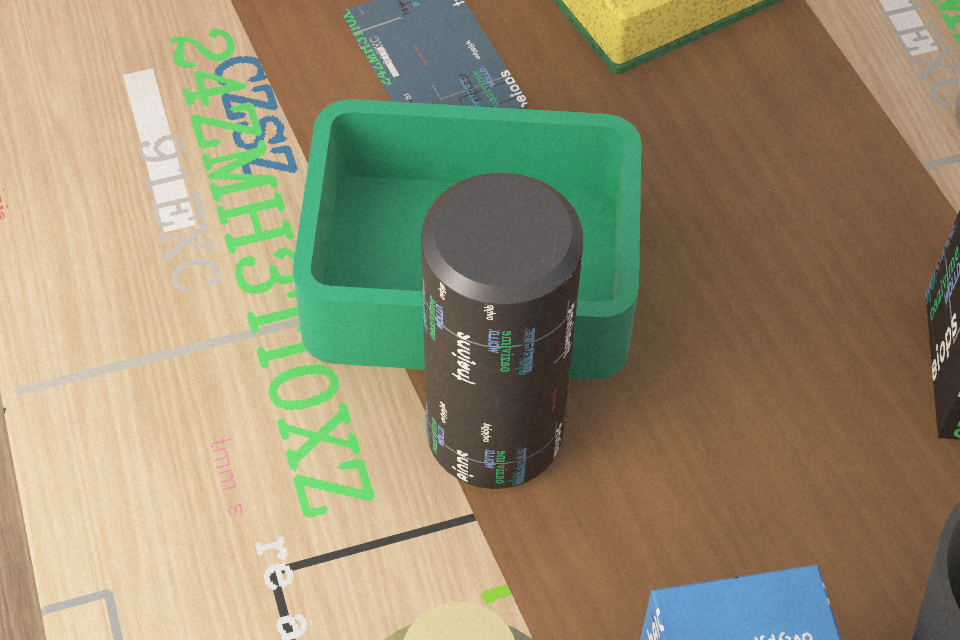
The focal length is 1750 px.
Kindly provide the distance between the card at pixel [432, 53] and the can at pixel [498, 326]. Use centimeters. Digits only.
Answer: 25.1
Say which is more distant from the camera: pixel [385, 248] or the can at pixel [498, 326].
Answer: pixel [385, 248]
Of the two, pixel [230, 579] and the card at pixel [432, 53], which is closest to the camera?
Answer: pixel [230, 579]
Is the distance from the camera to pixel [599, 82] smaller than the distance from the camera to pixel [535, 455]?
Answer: No
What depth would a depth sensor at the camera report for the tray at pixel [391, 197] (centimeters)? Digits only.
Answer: 73.7
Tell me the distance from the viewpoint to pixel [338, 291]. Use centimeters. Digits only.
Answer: 66.0
